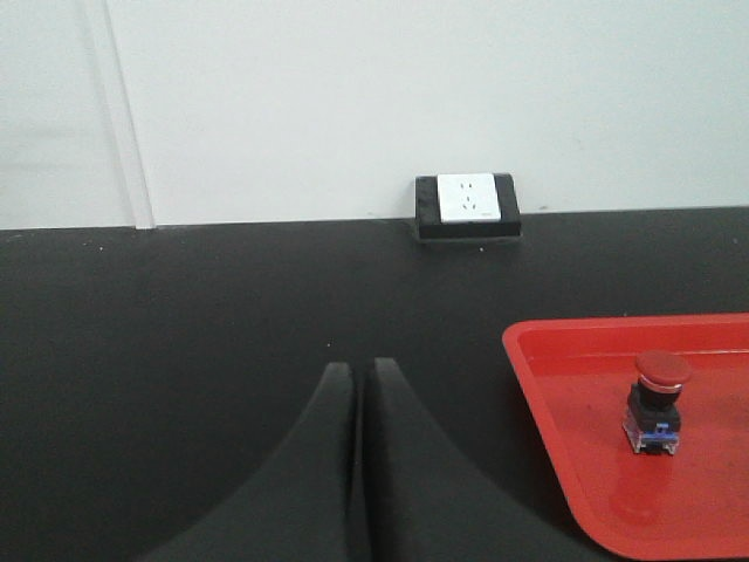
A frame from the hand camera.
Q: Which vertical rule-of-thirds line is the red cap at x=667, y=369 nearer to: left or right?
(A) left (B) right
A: B
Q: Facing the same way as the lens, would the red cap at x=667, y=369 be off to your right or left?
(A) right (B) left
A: A
